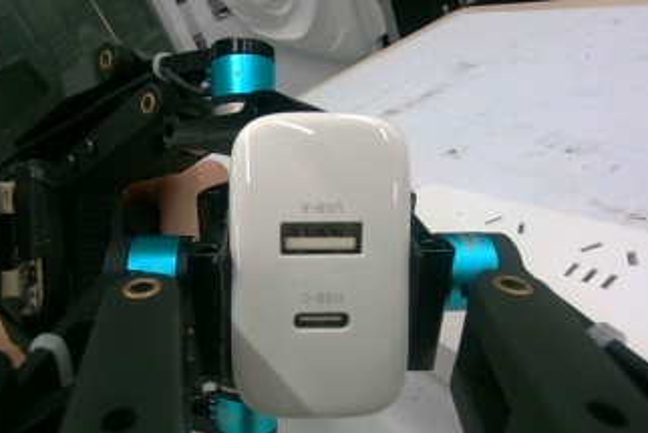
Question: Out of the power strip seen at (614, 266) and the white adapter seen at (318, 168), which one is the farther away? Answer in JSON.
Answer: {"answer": "power strip"}

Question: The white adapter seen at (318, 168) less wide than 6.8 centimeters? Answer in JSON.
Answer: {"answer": true}

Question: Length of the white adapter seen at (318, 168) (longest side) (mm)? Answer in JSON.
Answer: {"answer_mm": 60}

